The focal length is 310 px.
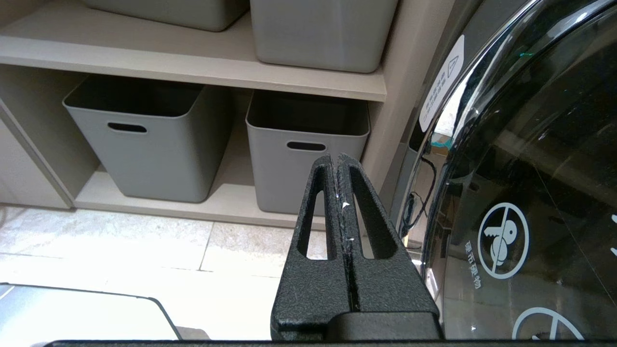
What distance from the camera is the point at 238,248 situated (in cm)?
78.5

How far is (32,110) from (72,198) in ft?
0.796

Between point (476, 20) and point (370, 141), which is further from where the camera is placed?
point (370, 141)

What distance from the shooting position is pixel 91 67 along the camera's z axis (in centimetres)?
52.7

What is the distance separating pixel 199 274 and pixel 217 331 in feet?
0.457

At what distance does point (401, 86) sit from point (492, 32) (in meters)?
0.231

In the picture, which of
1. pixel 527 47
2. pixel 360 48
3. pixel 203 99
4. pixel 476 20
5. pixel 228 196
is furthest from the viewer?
pixel 228 196

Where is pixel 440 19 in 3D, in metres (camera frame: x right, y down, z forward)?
(0.163, -0.190, 0.382)

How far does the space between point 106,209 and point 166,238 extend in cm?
18.9

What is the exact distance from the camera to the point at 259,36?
1.732 ft

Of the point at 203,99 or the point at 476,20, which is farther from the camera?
the point at 203,99

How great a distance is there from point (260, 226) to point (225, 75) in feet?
1.401

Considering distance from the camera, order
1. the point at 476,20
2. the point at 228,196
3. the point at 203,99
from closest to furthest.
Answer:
the point at 476,20 < the point at 203,99 < the point at 228,196

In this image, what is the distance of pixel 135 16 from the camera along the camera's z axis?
25.21 inches

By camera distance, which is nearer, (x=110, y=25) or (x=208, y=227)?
(x=110, y=25)

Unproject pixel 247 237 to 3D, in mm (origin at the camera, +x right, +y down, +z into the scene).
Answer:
(-160, 167, 805)

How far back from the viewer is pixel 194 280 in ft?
2.379

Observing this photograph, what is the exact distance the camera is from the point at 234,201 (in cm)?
84.3

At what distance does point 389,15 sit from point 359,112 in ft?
0.760

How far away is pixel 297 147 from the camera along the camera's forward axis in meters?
0.660

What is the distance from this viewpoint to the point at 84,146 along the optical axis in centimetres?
79.7

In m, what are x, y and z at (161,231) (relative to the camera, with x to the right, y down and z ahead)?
(-0.377, 0.149, 0.795)

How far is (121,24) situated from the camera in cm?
61.8
